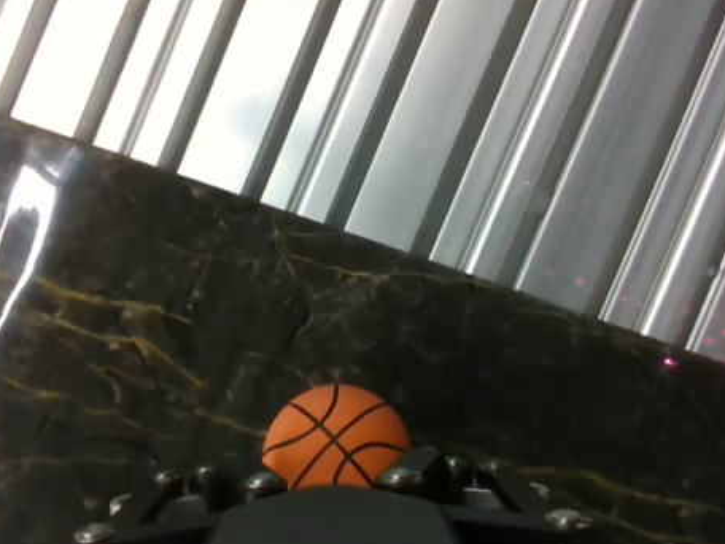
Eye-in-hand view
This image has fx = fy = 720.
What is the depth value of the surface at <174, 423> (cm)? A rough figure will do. 32 centimetres from the camera.
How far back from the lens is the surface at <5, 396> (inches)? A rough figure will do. Roughly 13 inches.
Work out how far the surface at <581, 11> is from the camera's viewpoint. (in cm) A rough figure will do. It's 32 centimetres away.
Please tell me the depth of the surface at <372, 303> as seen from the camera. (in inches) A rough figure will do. The surface at <372, 303> sits about 13 inches away.
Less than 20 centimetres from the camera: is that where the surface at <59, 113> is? no
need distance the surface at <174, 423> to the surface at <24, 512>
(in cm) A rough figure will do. Somewhere around 8 centimetres.
